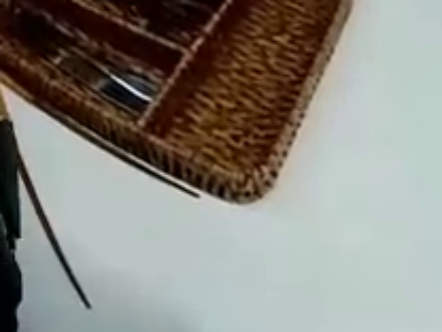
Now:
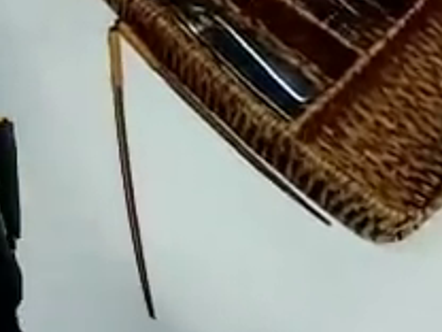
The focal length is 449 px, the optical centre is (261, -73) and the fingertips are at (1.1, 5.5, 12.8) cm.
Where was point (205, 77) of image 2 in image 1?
[66, 99]
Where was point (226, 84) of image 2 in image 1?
[82, 101]
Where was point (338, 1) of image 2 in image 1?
[172, 9]
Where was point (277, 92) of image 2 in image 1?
[130, 98]
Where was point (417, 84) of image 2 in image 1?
[248, 66]
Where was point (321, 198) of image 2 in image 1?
[184, 176]
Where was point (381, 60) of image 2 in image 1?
[209, 53]
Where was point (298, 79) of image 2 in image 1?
[146, 84]
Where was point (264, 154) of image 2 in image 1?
[131, 150]
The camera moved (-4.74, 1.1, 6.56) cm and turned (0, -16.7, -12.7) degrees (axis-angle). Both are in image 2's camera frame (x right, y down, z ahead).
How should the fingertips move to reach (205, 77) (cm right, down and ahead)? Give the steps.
Match in image 1: (66, 99)
Lens distortion: too large to triangulate
Estimated depth ≈ 28.6 cm
Right of the camera ≈ -3.7 cm
Down from the camera ≈ 10.0 cm
From the fingertips = (right, down, depth) - fingertips = (-3.7, 10.0, 28.6) - (1.1, 5.5, 12.8) = (-4.8, 4.5, 15.8) cm
If I closed now, would that point be between the fingertips? no
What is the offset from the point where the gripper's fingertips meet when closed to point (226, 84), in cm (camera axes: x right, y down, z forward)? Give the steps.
Match in image 1: (82, 101)
Lens distortion: too large to triangulate
Estimated depth ≈ 26.8 cm
Right of the camera ≈ -2.2 cm
Down from the camera ≈ 9.8 cm
From the fingertips = (right, down, depth) - fingertips = (-2.2, 9.8, 26.8) - (1.1, 5.5, 12.8) = (-3.3, 4.3, 14.0) cm
If I closed now, would that point be between the fingertips? no
